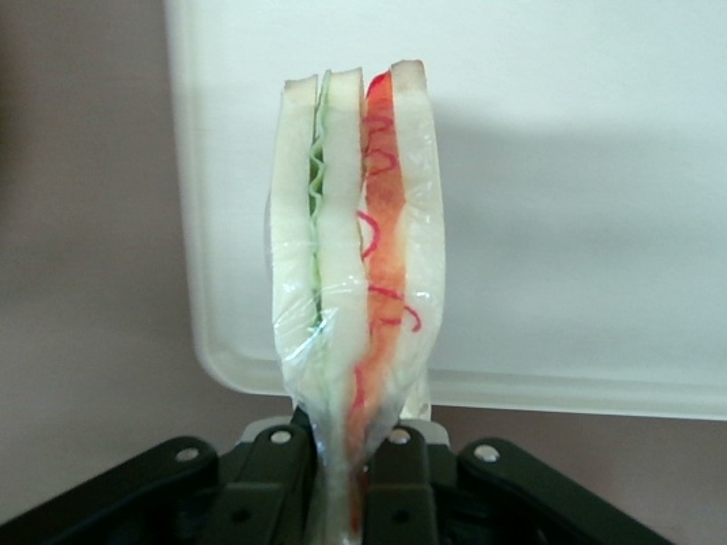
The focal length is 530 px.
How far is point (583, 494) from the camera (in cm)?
9.7
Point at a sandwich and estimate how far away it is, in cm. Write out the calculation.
Pixel: (353, 273)
Endpoints: (351, 71), (365, 464)
Apparent span = √((365 − 351)² + (464 − 71)²) = 393 px
True span ≈ 9.6 cm
Distance from the camera = focal length × true span ÷ apparent span = 530 × 9.6 ÷ 393 = 12.9 cm
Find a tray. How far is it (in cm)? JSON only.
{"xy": [609, 165], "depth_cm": 28.4}
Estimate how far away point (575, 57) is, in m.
0.265
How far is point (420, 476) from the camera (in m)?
0.102
